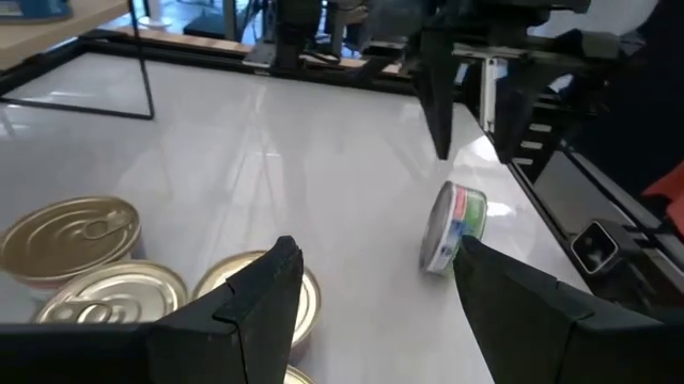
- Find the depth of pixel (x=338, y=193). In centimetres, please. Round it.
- Around 41 centimetres.
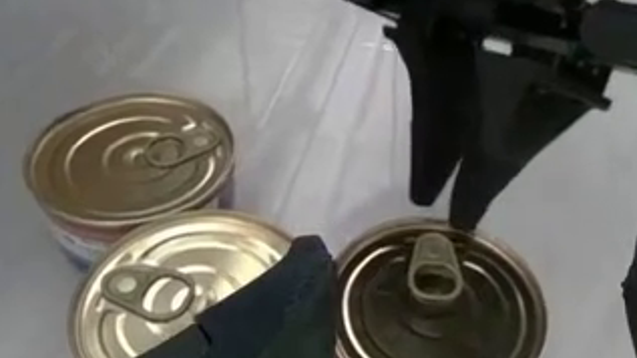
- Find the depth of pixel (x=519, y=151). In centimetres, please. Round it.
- Around 26 centimetres.
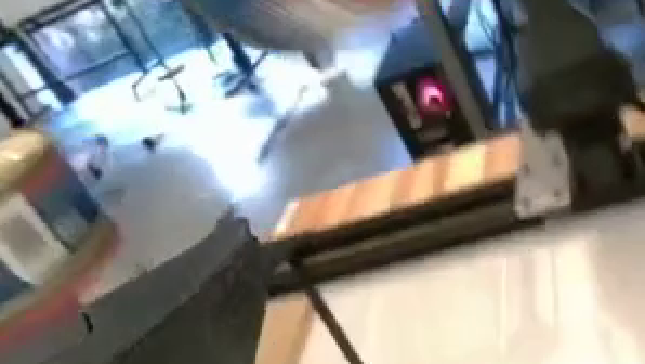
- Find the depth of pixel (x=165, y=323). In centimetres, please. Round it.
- Around 8 centimetres.
